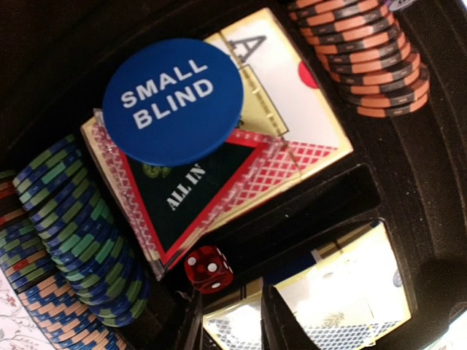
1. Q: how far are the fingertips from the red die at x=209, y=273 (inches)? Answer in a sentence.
Distance from the claw tips to the red die at x=209, y=273 is estimated at 0.6 in.
